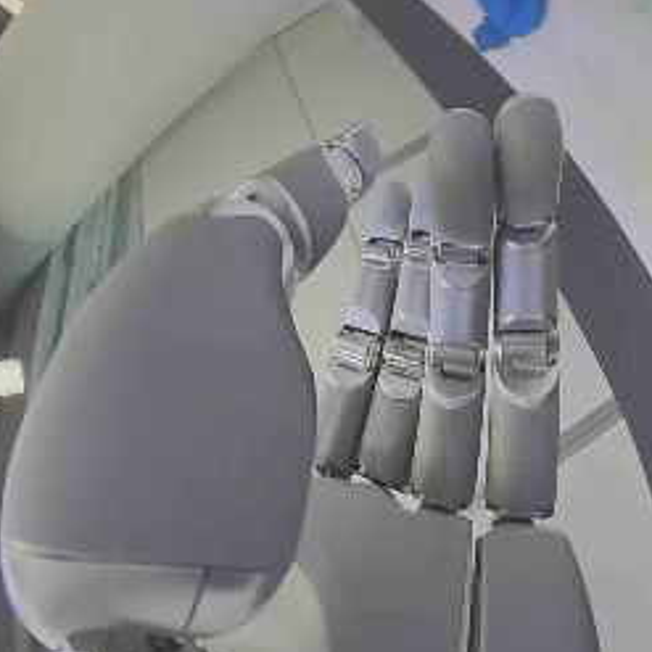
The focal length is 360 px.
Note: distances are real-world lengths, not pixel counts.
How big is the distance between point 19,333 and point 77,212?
653mm

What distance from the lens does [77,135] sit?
122.9cm

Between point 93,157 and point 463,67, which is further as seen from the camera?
point 93,157

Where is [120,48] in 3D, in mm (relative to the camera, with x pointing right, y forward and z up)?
(-798, 1074, 862)

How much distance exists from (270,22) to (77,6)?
0.829 m

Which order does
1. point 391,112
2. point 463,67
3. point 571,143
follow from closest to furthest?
point 571,143, point 463,67, point 391,112

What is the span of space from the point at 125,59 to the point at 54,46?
297 millimetres

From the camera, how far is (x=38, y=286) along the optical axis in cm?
157.7

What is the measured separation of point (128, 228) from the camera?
176.1cm

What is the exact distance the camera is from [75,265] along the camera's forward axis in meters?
1.800

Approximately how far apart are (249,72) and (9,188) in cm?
127.2

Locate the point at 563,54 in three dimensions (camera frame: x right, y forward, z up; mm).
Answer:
(136, 152, 114)

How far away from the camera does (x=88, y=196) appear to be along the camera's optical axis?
1.475 metres

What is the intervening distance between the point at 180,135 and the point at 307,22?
32.03 inches

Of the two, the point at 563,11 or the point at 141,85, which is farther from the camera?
the point at 141,85

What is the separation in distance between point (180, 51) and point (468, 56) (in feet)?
4.702

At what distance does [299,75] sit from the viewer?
1.446 m

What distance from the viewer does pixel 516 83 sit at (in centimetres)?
20.7

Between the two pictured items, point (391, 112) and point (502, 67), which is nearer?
point (502, 67)

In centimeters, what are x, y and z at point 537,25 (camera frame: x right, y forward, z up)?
(12.3, 15.4, 12.9)

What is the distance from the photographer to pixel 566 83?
6.40 inches

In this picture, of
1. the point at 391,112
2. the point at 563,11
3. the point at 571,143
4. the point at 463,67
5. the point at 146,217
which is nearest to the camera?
the point at 563,11

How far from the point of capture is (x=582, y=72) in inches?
5.77
